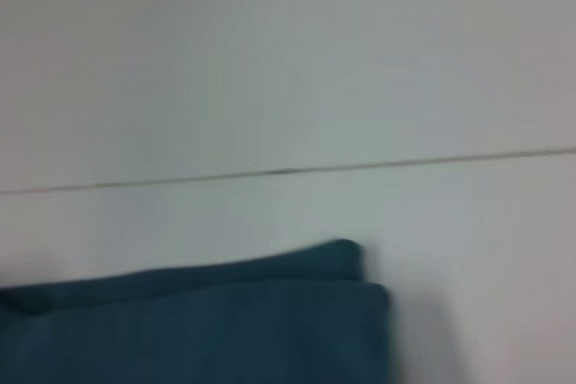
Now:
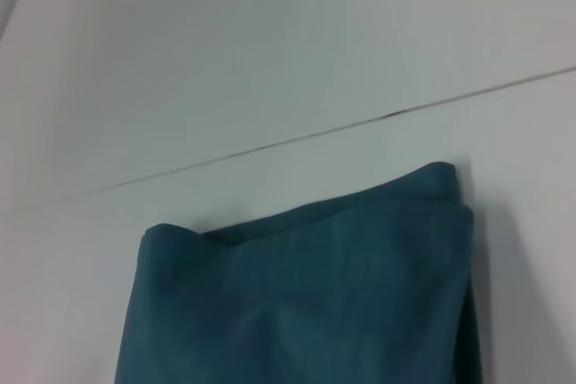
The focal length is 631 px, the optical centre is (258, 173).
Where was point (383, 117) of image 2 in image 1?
[270, 172]
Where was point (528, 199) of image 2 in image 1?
[459, 305]
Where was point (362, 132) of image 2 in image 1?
[241, 185]
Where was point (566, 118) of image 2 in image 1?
[505, 210]
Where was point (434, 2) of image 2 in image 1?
[343, 51]
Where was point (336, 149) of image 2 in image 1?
[203, 202]
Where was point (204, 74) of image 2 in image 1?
[30, 80]
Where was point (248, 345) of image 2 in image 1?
out of view
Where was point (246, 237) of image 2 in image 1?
[55, 304]
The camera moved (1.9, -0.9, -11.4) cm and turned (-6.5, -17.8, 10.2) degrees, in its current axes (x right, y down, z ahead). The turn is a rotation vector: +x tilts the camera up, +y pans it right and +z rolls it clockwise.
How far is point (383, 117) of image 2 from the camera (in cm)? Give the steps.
Same point in image 1: (270, 172)
Lens distortion: small
With the camera's turn undone = (270, 172) rotated by (6.5, 17.8, -10.2) degrees = (467, 77)
Parallax in x = 467 − 383 = 84 px
Pixels from centre = 467 − 258 = 209 px
Depth = (focal length × move right − pixels from centre × move ahead) ÷ parallax = (631 × 1.9 − 209 × (-11.4)) ÷ 84 = (1198.9 − (-2382.6)) ÷ 84 = 3581.5 ÷ 84 = 42.6 cm
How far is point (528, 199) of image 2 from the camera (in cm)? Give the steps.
Same point in image 1: (459, 305)
Lens distortion: small
With the camera's turn undone = (459, 305) rotated by (6.5, 17.8, -10.2) degrees = (720, 185)
Parallax in x = 720 − 528 = 192 px
Pixels from centre = 720 − 258 = 462 px
Depth = (focal length × move right − pixels from centre × move ahead) ÷ parallax = (631 × 1.9 − 462 × (-11.4)) ÷ 192 = (1198.9 − (-5266.8)) ÷ 192 = 6465.7 ÷ 192 = 33.7 cm
